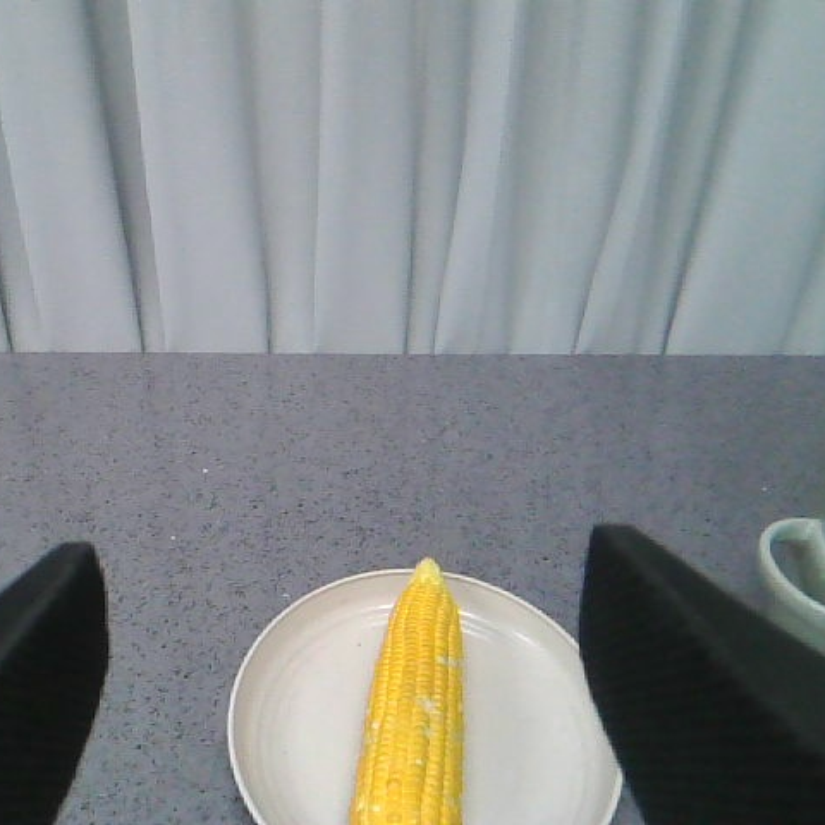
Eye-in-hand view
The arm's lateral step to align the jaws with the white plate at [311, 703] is 0.4 in to the left.
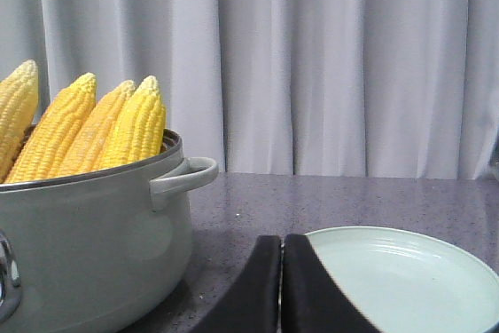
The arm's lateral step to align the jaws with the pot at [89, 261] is 5.0 in to the left.
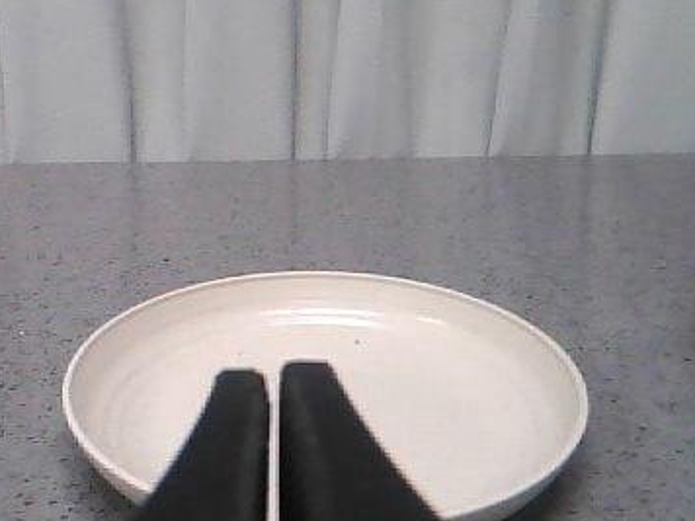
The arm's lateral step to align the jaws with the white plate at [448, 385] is 3.1 in to the right.
